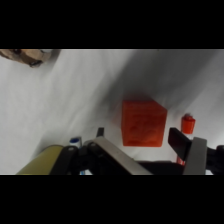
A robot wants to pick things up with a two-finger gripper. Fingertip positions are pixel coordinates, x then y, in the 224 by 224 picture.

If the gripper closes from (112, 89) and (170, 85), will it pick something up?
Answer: No

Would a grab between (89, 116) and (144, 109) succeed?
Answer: No

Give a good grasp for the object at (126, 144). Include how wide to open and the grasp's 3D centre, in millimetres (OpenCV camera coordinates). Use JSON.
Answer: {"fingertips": [[113, 122], [167, 119]], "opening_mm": 87, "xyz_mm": [44, 12, 193]}

